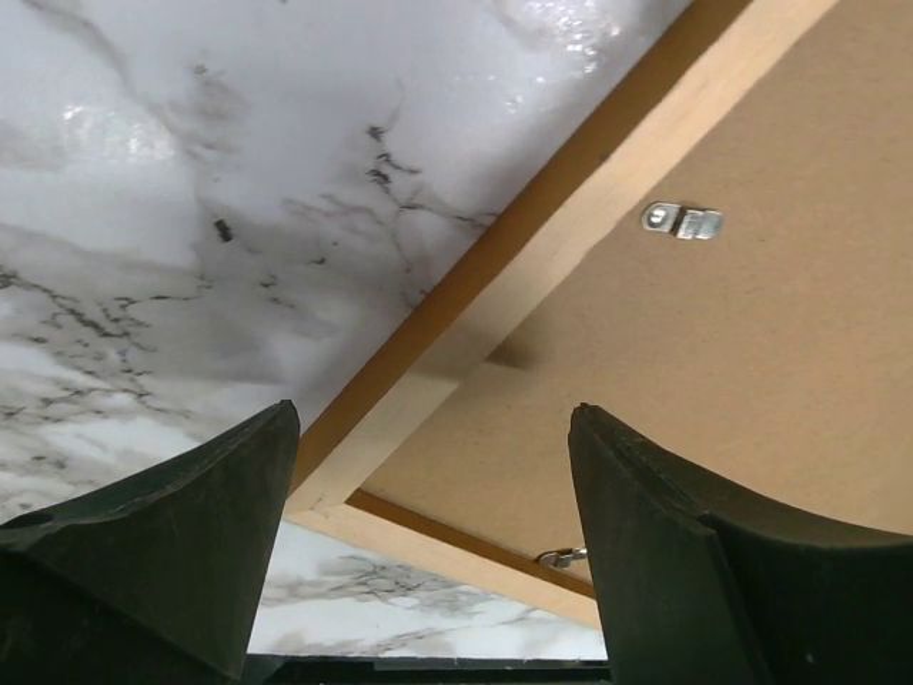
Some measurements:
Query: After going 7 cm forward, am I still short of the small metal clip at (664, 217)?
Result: Nope
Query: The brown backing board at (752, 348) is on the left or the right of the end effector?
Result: Right
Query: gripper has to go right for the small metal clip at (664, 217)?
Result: Yep
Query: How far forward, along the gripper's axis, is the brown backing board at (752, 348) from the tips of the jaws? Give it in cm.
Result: 3.7 cm
